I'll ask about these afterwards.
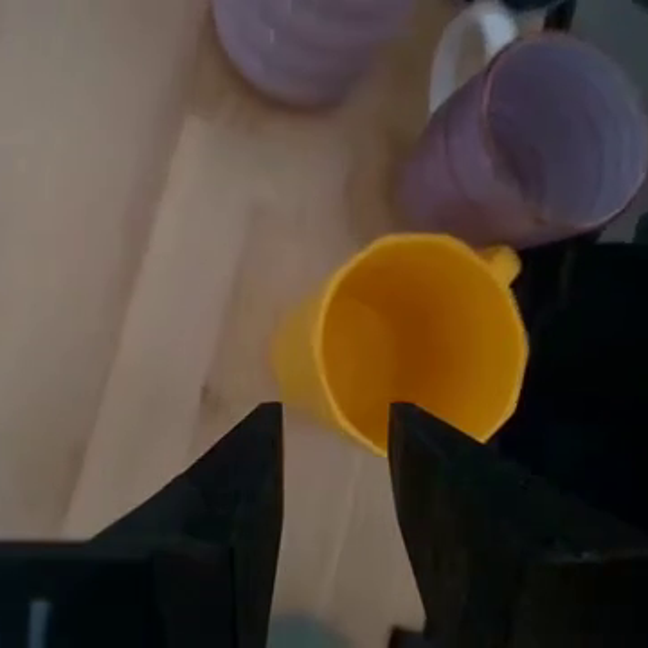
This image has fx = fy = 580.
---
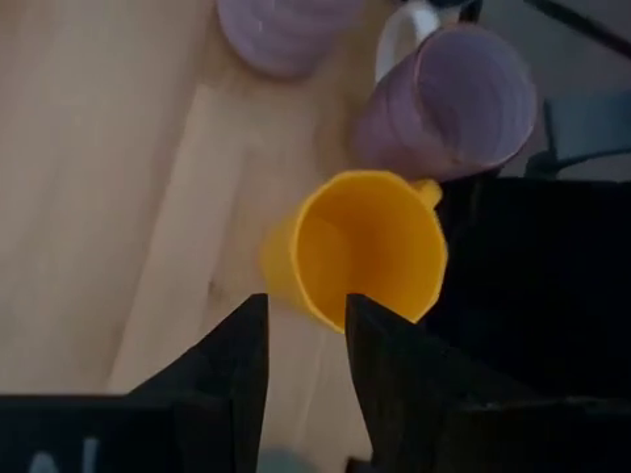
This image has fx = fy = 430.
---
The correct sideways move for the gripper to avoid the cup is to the left.
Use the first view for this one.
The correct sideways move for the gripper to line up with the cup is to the right.
